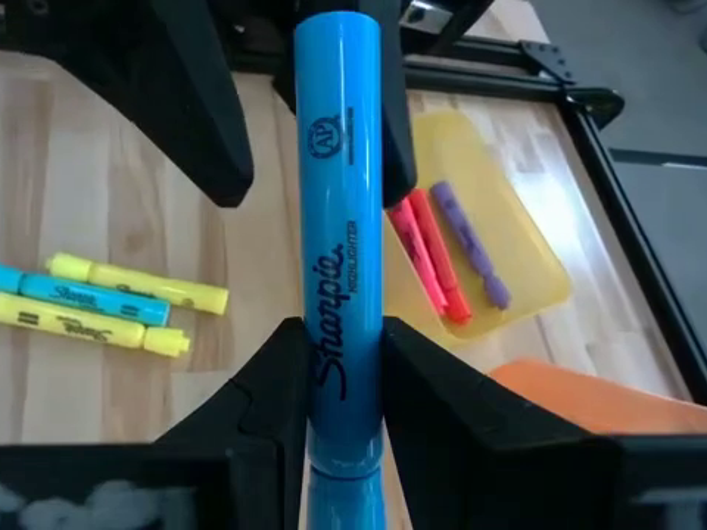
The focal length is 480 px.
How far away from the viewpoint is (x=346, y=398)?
9.5 centimetres

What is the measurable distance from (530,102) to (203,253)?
43.6 centimetres

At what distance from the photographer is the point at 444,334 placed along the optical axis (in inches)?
12.83

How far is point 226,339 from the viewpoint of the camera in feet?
1.10

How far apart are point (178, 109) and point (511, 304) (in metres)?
0.37

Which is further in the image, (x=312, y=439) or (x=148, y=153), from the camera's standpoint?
(x=148, y=153)

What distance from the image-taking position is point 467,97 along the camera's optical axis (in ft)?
1.80

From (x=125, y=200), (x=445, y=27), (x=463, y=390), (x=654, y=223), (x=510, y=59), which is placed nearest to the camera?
(x=463, y=390)

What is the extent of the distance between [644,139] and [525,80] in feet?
7.00

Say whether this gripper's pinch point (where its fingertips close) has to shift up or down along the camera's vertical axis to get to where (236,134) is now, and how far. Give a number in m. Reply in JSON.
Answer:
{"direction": "up", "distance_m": 0.045}

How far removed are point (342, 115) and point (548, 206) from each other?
1.548 ft

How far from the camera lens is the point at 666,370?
473mm

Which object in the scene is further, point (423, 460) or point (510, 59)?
point (510, 59)

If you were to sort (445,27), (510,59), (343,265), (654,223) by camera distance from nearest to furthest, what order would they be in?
1. (343,265)
2. (445,27)
3. (510,59)
4. (654,223)

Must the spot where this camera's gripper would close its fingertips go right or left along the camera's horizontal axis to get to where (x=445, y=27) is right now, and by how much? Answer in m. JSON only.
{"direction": "right", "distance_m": 0.035}

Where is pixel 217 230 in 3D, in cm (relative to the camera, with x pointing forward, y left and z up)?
(36.8, 10.7, 2.7)

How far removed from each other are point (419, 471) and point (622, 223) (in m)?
0.53

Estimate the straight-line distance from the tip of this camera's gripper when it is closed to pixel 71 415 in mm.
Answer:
253

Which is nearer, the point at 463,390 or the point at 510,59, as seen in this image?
the point at 463,390

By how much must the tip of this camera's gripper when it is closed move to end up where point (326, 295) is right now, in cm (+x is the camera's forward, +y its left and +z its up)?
(-1.5, 0.5, 1.2)

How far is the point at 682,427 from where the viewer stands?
379 mm

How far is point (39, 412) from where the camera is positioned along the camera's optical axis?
0.27 metres

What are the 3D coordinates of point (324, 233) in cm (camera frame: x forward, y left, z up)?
(9.3, 0.6, 0.6)

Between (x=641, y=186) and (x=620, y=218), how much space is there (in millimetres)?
1889

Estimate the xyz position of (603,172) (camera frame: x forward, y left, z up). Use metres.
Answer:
(0.551, -0.271, 0.101)

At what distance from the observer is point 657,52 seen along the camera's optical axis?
2.77m

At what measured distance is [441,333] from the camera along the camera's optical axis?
1.074 ft
